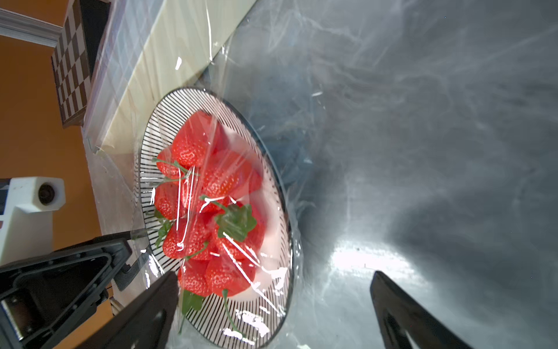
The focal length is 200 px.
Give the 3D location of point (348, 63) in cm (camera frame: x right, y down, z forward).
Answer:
(4.5, -5.9, 11.6)

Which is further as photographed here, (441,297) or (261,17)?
(261,17)

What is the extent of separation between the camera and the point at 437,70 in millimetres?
93

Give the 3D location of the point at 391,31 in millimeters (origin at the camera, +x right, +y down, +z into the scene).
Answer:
(62, -68, 102)

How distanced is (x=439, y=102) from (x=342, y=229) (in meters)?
0.084

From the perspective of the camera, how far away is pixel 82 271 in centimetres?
16.2

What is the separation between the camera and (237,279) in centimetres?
15.5

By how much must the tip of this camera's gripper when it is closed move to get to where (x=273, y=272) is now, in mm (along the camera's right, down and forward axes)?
(0, 20, 50)

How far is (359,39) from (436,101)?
5.2 cm

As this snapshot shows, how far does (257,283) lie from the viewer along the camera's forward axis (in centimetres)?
15.5

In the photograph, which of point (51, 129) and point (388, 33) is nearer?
point (388, 33)

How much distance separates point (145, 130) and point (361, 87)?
0.195m

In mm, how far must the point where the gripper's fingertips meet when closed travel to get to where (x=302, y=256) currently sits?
62

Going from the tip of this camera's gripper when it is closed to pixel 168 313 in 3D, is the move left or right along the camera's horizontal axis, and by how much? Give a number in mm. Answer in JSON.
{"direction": "left", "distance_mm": 48}

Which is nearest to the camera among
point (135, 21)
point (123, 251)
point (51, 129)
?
point (135, 21)

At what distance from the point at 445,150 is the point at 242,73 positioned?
5.82 inches

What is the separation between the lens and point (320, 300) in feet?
0.485

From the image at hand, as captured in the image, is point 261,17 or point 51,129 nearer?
point 261,17

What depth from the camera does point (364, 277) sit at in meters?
0.126

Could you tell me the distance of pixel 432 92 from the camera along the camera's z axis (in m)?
0.095

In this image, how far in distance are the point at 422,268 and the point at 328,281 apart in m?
0.060

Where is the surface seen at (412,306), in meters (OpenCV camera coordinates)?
(0.050, 0.046, 0.070)

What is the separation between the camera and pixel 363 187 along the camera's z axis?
120mm

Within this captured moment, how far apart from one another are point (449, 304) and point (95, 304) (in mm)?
289

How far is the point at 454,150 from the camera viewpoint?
93mm

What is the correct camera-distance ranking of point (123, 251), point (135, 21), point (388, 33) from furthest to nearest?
point (123, 251) > point (135, 21) > point (388, 33)

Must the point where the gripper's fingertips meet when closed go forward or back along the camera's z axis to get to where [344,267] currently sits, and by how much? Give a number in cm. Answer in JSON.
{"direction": "forward", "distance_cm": 3.8}
